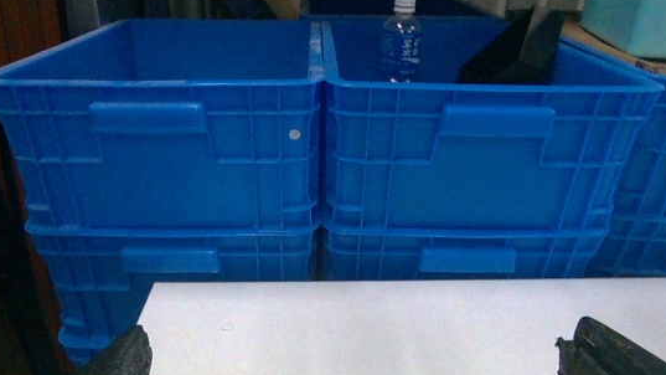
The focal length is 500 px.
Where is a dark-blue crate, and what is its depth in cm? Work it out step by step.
Position in the image: (145, 123)
Edge pixels: (1, 122), (316, 125)
Apparent size = sqrt((316 - 1)^2 + (125 - 122)^2) = 315 px
Real size ≈ 29.0 cm
Depth = focal length * real size / apparent size = 500 * 29.0 / 315 = 46.0 cm
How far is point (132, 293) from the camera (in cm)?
55.6
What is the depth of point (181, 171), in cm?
48.0
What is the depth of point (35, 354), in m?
1.025
